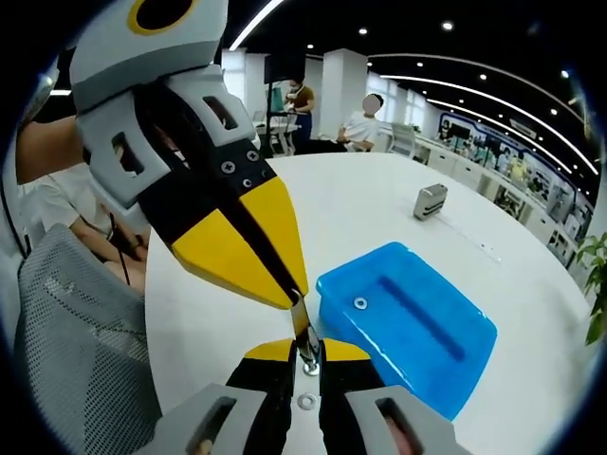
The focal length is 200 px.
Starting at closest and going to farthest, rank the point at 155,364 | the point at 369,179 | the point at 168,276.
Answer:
the point at 155,364 → the point at 168,276 → the point at 369,179

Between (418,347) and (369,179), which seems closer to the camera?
(418,347)

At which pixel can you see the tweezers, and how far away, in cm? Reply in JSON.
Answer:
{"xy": [302, 327], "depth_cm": 8.5}

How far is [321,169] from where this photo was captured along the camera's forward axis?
1.948 feet

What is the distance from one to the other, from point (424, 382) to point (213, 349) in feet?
0.680

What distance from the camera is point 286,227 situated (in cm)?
7.5

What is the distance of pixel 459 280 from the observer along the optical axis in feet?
0.803

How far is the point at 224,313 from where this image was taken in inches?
7.67

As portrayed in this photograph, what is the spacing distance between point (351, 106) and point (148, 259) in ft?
12.229

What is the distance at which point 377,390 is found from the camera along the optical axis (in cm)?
5.1

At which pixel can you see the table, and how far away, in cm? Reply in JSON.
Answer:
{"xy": [379, 190], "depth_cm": 49.2}

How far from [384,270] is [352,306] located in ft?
0.214

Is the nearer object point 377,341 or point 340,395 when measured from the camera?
point 340,395

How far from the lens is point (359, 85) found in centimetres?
272.5

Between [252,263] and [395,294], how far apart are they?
0.678 feet

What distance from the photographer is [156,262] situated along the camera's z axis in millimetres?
243

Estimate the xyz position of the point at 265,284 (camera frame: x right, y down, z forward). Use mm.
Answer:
(-14, 15, 68)

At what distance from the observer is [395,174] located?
0.627 metres

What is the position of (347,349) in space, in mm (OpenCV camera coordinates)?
(20, 52, 84)
